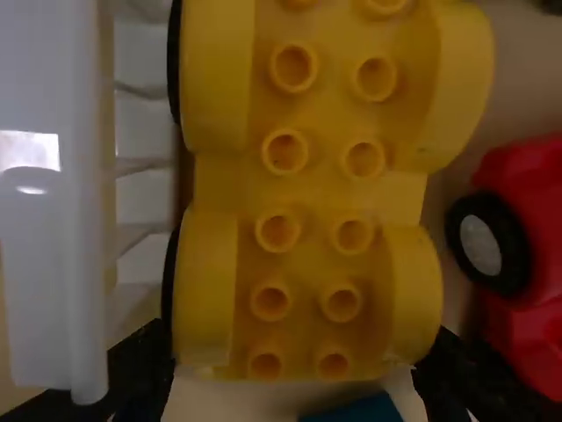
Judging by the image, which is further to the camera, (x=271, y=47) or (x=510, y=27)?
(x=510, y=27)

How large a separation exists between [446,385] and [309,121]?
0.217ft

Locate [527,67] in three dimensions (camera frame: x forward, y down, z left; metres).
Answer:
(0.096, -0.042, -0.068)

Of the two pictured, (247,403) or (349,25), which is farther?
(247,403)

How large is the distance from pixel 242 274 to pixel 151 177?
38 millimetres

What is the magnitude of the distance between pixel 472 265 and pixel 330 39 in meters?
0.071

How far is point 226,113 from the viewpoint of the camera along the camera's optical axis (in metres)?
0.063

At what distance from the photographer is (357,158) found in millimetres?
72

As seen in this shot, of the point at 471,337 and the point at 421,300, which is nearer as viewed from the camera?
the point at 421,300

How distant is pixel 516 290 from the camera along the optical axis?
85 mm

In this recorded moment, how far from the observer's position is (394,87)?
67 millimetres

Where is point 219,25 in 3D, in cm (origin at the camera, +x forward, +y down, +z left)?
(5.8, -3.2, 1.2)

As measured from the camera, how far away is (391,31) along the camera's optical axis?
0.066 metres

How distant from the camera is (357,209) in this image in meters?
0.075

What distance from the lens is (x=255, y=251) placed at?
7.5 cm

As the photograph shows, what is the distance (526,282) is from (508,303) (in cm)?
1.0

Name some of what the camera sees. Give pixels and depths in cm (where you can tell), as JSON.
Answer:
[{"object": "red car", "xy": [544, 220], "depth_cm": 7.7}, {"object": "blue block", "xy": [356, 410]}, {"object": "bumps", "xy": [286, 150], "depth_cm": 6.9}]

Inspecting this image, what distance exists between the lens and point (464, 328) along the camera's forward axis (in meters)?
0.112
